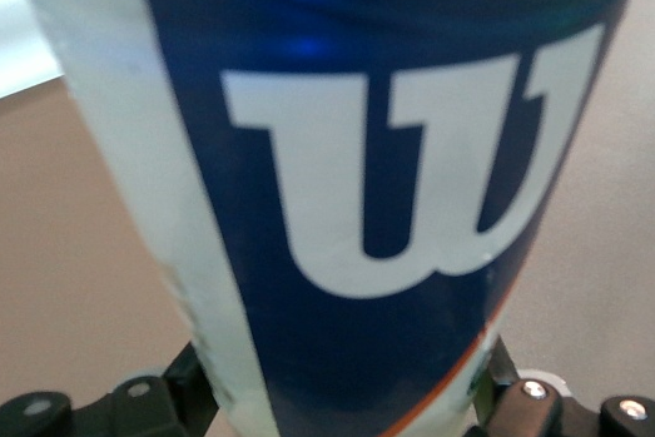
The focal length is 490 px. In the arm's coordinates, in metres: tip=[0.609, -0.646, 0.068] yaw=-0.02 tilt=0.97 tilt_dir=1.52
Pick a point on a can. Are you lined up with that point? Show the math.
Can: at (366, 165)
Where the gripper would land if lowered vertically: (351, 433)
Error right in the image ≈ 0.004 m
Error up in the image ≈ -0.040 m, ignoring height (the point only appears above the landing spot because of the viewpoint)
Image right, in the arm's axes = (cos(yaw), sin(yaw)) = (cos(-0.02), sin(-0.02)) = (1.000, -0.020)
Image up, in the arm's axes = (-sin(yaw), cos(yaw)) = (0.020, 1.000)
Move = error right × image right + error up × image up = 0.004 × (1.000, -0.020) + (-0.040) × (0.020, 1.000) = (0.003, -0.040) m
Target = tip + move = (0.609, -0.646) + (0.003, -0.040) = (0.612, -0.686) m
Distance to move = √(0.003² + (-0.040)²) = 0.040 m
Lined up (within 0.02 m)? 0.040 ≥ 0.02, so no
